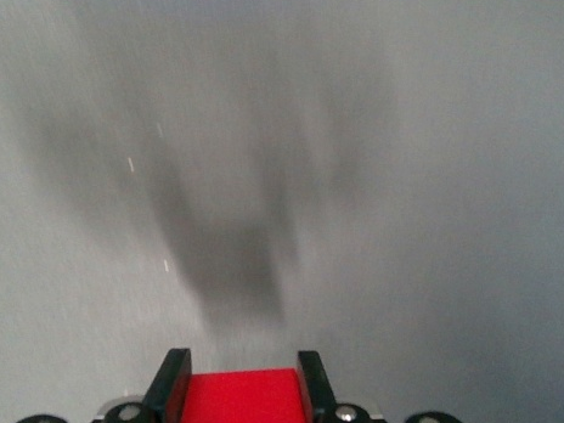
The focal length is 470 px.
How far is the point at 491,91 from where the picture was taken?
Looking through the camera, the point at 491,91 is about 0.201 meters away.
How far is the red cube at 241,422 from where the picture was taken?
Looking through the camera, the red cube at 241,422 is about 0.129 meters away.
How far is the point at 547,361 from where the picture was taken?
Looking through the camera, the point at 547,361 is about 0.236 meters away.
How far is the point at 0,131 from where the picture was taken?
Looking through the camera, the point at 0,131 is about 0.165 meters away.
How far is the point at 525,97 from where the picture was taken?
Looking through the camera, the point at 525,97 is about 0.204 meters away.
